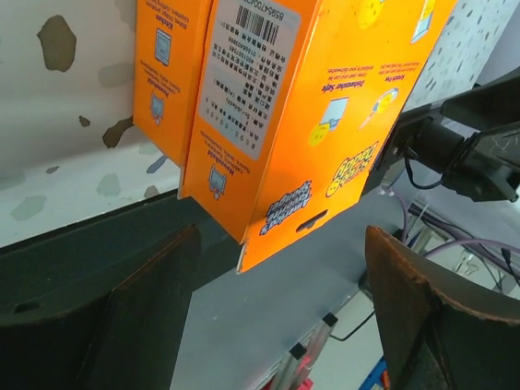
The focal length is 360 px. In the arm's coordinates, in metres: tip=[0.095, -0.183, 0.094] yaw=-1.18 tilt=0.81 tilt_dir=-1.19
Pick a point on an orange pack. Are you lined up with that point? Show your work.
Orange pack: pixel (323, 35)
Where the gripper would land if lowered straight down: (273, 224)
Offset right in the image ≈ 0.022 m
Offset up in the image ≈ 0.076 m
Image right, in the arm's axes = (cos(yaw), sin(yaw)) = (cos(-1.18), sin(-1.18)) = (0.381, -0.925)
Image up, in the arm's axes = (-sin(yaw), cos(yaw)) = (0.925, 0.381)
Move = offset right × image right + offset up × image up = 0.022 × (0.381, -0.925) + 0.076 × (0.925, 0.381) = (0.079, 0.009) m
Goal = tip + move = (0.095, -0.183) + (0.079, 0.009) = (0.174, -0.174) m
Distance to move = √(0.079² + 0.009²) = 0.080 m
Lined up (within 0.02 m)? 0.080 ≥ 0.02, so no
